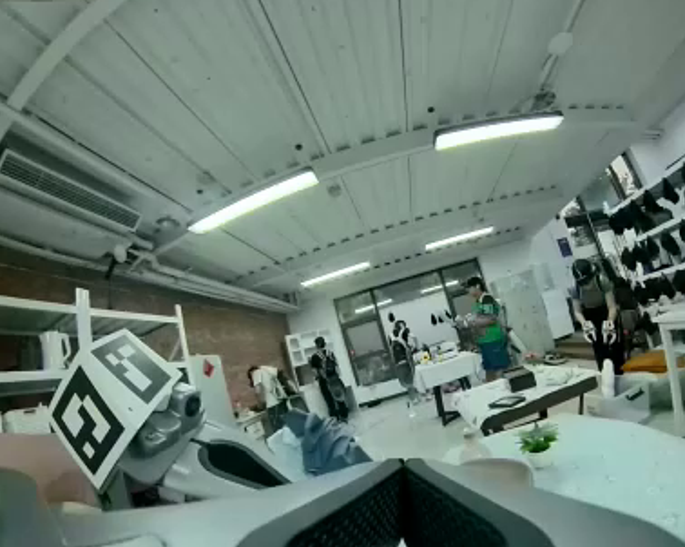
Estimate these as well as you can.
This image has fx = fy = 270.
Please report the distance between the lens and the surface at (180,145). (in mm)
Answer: The z-distance from the camera to the surface at (180,145) is 2076 mm.
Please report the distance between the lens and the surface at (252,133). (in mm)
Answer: The z-distance from the camera to the surface at (252,133) is 2183 mm.
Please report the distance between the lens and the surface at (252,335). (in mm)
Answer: The z-distance from the camera to the surface at (252,335) is 4874 mm.
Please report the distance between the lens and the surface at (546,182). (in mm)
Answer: The z-distance from the camera to the surface at (546,182) is 3497 mm.
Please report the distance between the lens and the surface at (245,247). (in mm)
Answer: The z-distance from the camera to the surface at (245,247) is 3953 mm.
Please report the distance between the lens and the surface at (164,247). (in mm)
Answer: The z-distance from the camera to the surface at (164,247) is 2900 mm.
